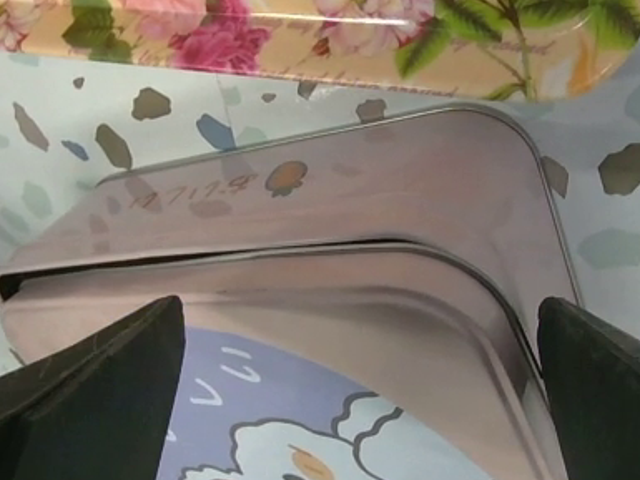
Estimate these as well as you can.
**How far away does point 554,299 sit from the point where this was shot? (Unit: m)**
Approx. 0.139 m.

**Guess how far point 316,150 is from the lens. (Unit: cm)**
Approx. 19.1 cm.

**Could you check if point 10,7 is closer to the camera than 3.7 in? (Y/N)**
N.

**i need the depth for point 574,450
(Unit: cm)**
Approx. 12.2 cm.

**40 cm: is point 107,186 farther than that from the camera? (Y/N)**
N.

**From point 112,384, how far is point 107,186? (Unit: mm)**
Approx. 150 mm.

